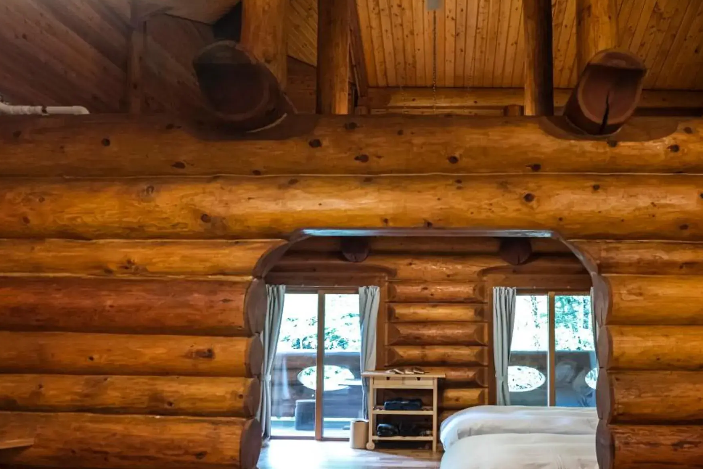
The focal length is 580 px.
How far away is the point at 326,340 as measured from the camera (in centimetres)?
928

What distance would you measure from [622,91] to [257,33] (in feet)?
6.97

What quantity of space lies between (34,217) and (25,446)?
54.3 inches

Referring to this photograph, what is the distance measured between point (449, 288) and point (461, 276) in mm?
229

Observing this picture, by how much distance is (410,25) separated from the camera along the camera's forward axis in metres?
7.43

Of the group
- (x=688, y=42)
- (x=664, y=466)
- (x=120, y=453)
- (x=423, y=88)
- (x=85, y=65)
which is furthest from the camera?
(x=423, y=88)

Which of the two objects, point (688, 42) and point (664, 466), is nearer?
point (664, 466)

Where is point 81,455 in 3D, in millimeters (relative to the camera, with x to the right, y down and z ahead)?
(-1583, 1336, 3642)

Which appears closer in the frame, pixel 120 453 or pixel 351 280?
pixel 120 453

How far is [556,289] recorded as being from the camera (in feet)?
25.4

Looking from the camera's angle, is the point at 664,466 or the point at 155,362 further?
the point at 155,362

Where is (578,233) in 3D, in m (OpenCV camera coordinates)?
(1.41, -0.01, 3.40)

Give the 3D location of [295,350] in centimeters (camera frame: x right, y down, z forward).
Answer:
(-85, 191, 946)

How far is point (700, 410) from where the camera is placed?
3.08 meters

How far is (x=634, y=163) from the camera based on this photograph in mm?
3375

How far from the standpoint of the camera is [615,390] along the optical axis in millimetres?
3162

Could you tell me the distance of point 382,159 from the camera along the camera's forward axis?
3.63m

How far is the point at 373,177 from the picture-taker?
3.68 meters

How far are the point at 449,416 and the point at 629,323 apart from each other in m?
4.74

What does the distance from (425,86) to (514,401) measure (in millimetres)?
4919

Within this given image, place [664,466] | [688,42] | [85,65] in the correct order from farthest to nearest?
[688,42], [85,65], [664,466]

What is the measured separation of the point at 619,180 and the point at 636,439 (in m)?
1.57

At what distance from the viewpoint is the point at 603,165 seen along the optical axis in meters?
3.41
